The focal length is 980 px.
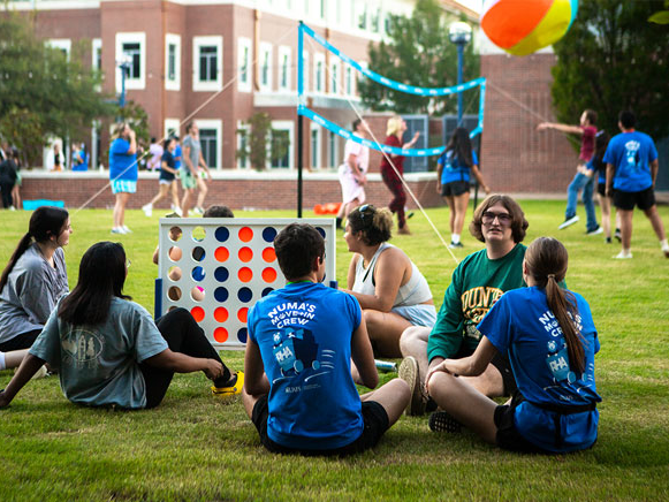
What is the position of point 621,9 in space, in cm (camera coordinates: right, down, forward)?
(830, -699, 2870)

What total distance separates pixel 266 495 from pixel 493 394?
214cm

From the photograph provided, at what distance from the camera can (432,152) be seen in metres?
15.8

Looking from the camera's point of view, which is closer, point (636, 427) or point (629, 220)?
point (636, 427)

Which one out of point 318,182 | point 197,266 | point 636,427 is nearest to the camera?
point 636,427

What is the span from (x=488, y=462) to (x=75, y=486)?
1.84 metres

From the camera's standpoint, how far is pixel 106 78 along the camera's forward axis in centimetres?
4453

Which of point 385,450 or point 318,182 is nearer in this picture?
point 385,450

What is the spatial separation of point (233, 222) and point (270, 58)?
43.6m

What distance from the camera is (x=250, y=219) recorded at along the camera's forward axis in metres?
6.64

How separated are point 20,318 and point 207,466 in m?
2.54

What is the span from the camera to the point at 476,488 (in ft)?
13.5

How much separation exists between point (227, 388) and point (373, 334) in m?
1.26

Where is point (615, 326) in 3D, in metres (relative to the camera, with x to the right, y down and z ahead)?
(2.42, 0.65, 8.52)

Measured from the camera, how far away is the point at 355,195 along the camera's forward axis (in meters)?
17.0

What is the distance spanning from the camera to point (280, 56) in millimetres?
49956

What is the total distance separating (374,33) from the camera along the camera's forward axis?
59933 millimetres

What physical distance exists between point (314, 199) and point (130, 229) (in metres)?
9.52

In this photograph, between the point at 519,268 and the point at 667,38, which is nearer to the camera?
the point at 519,268

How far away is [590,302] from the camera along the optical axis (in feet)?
32.3

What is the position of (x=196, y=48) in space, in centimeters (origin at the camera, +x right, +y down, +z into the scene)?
(-638, -932, 4532)

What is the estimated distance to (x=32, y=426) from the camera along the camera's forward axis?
16.7 feet

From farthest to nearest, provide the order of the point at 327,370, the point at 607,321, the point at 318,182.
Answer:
1. the point at 318,182
2. the point at 607,321
3. the point at 327,370
